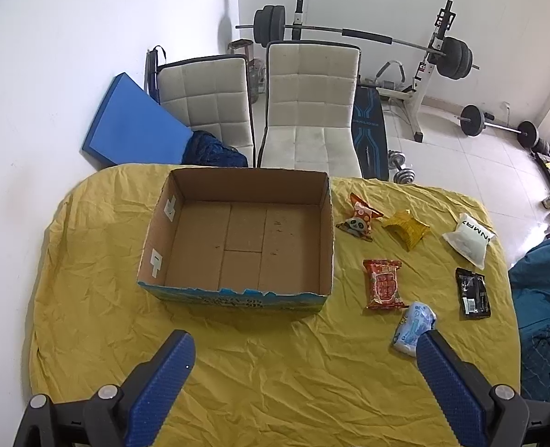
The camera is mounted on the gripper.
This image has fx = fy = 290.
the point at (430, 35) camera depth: 158 cm
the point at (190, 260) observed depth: 58 cm
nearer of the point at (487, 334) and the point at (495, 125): the point at (487, 334)
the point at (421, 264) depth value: 56 cm
